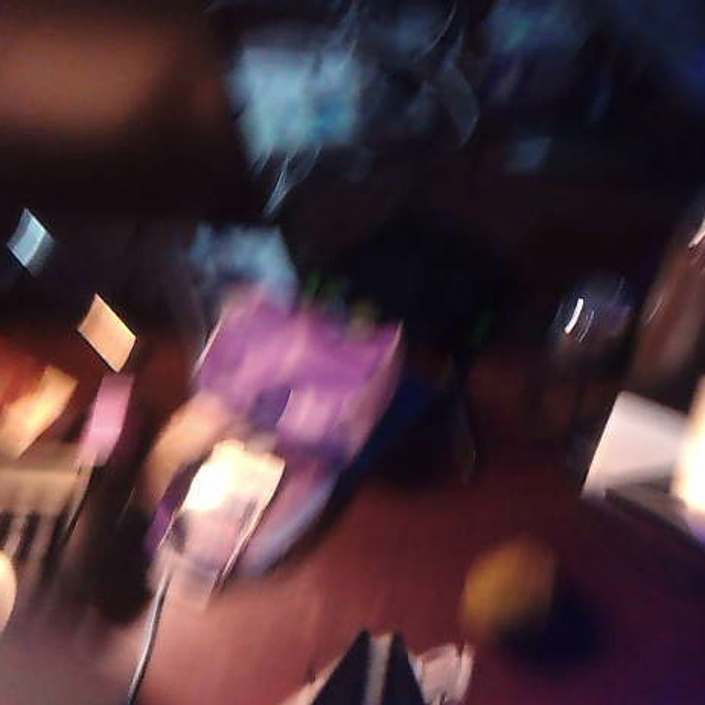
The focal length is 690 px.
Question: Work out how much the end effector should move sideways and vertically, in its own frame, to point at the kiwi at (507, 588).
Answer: 0.053 m right and 0.318 m down

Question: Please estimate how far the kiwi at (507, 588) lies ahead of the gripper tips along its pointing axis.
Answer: 0.310 m

